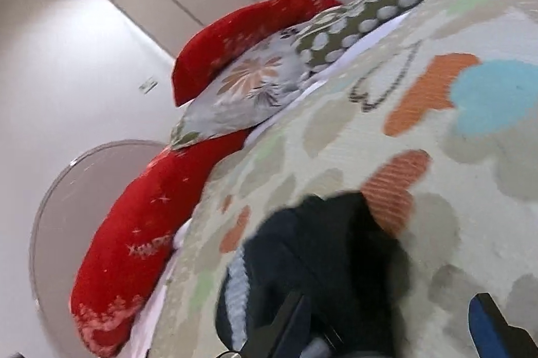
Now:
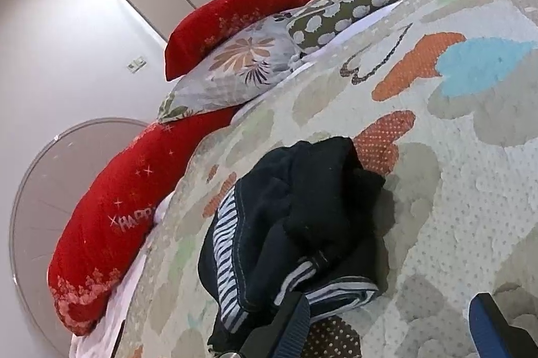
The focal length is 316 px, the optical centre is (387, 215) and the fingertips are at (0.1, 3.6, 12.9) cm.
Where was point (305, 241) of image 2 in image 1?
[316, 317]
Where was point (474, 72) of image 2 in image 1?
[492, 104]
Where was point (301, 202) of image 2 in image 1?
[310, 272]
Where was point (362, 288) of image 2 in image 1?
out of view
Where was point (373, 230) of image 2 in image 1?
[387, 299]
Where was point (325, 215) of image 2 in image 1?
[336, 285]
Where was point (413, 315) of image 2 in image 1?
out of view
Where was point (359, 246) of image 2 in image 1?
[374, 320]
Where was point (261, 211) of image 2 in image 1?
[270, 283]
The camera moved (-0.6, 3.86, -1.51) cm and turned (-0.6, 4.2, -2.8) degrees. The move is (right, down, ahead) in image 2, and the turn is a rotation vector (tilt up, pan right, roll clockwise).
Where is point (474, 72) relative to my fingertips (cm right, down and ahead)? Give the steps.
Same point in image 1: (492, 104)
Lens distortion: too large to triangulate
Depth ≈ 24.7 cm
Right of the camera ≈ 7.5 cm
Down from the camera ≈ -12.4 cm
Offset = (right, down, depth) - fingertips = (7.5, -12.4, 24.7) - (0.1, 3.6, 12.9) = (7.4, -16.0, 11.8) cm
Would the fingertips close on that exact spot? no
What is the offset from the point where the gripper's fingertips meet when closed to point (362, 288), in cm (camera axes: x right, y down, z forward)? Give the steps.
Same point in image 1: out of view, so can't triangulate
Depth ≈ 17.2 cm
Right of the camera = (x - centre x) · depth / focal length = (362 - 387) · 17.2 / 316 = -1.4 cm
Down from the camera = (y - centre y) · depth / focal length = (288 - 215) · 17.2 / 316 = 4.0 cm
Offset = (right, down, depth) - fingertips = (-1.4, 4.0, 17.2) - (0.1, 3.6, 12.9) = (-1.5, 0.4, 4.3) cm
Would the fingertips close on that exact spot? no
